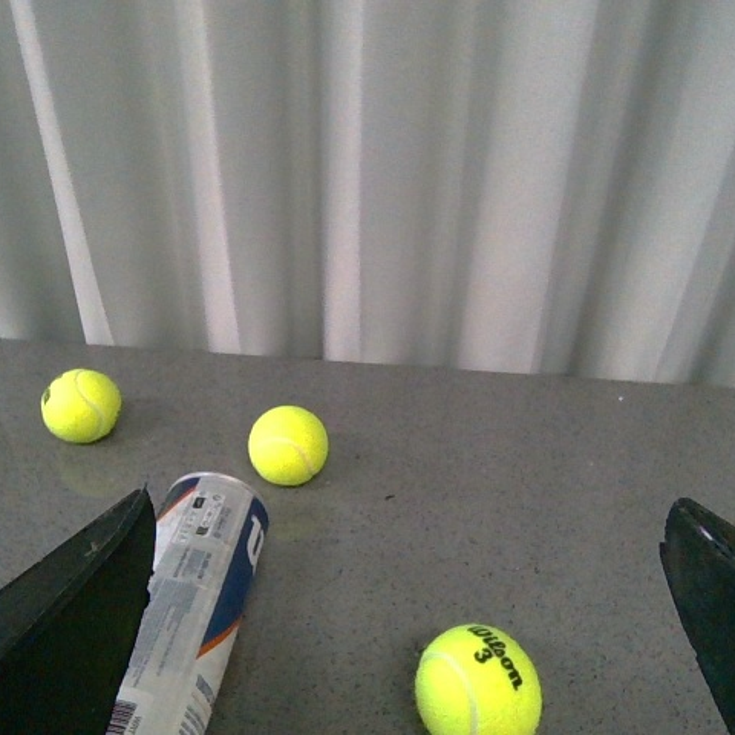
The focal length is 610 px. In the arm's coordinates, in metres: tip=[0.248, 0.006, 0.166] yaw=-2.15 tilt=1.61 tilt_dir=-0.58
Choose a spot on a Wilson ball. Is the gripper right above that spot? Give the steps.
Wilson ball: pixel (476, 680)
Spot straight below the gripper: below the image
Error right in the image ≈ 0.051 m
Error up in the image ≈ 0.114 m
Image right, in the arm's axes = (cos(yaw), sin(yaw)) = (cos(-2.15), sin(-2.15)) = (-0.547, -0.837)
Image up, in the arm's axes = (-sin(yaw), cos(yaw)) = (0.837, -0.547)
Move = error right × image right + error up × image up = 0.051 × (-0.547, -0.837) + 0.114 × (0.837, -0.547) = (0.068, -0.105) m
Goal = tip + move = (0.248, 0.006) + (0.068, -0.105) = (0.316, -0.099) m
Distance to move = √(0.068² + (-0.105)²) = 0.125 m
Lined up (within 0.02 m)? 0.125 ≥ 0.02, so no
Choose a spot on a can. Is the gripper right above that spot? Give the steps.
Can: pixel (199, 597)
Spot straight below the gripper: below the image
Error right in the image ≈ -0.095 m
Error up in the image ≈ 0.161 m
Image right, in the arm's axes = (cos(yaw), sin(yaw)) = (cos(-2.15), sin(-2.15)) = (-0.547, -0.837)
Image up, in the arm's axes = (-sin(yaw), cos(yaw)) = (0.837, -0.547)
Move = error right × image right + error up × image up = -0.095 × (-0.547, -0.837) + 0.161 × (0.837, -0.547) = (0.187, -0.009) m
Goal = tip + move = (0.248, 0.006) + (0.187, -0.009) = (0.435, -0.003) m
Distance to move = √(0.187² + (-0.009)²) = 0.187 m
Lined up (within 0.02 m)? 0.187 ≥ 0.02, so no
